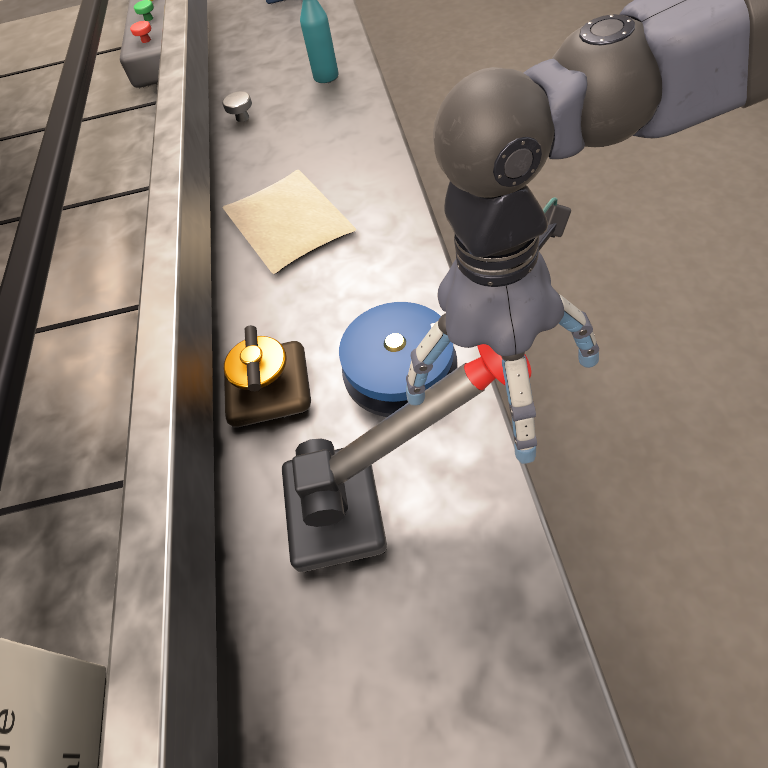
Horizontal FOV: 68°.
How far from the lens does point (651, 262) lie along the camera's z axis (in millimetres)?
2115

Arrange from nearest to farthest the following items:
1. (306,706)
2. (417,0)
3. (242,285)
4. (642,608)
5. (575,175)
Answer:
(306,706) → (242,285) → (642,608) → (575,175) → (417,0)

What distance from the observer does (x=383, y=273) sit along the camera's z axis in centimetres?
106.8

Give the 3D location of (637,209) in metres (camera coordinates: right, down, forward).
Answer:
(1.013, -0.697, 2.277)

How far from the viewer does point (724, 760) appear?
1.280 meters

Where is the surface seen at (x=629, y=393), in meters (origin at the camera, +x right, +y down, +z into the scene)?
(0.786, 0.030, 1.825)

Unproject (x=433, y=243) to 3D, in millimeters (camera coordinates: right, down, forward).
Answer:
(95, -270, 1094)

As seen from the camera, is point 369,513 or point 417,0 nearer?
point 369,513

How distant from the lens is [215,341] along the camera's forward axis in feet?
3.379

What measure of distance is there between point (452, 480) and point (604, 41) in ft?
1.981

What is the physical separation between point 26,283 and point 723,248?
7.272 ft

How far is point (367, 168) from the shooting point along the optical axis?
49.32 inches

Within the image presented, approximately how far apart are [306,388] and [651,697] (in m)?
1.159

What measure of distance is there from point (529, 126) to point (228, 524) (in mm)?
691

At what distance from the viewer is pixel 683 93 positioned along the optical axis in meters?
0.319

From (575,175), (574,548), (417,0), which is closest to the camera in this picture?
(574,548)

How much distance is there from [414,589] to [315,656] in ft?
0.486

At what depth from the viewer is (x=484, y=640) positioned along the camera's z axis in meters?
0.697

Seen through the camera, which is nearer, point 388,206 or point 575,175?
point 388,206

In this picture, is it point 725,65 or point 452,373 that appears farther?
point 452,373

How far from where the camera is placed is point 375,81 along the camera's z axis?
144.9cm

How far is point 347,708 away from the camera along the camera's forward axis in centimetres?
67.7

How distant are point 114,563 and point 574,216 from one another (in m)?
2.130
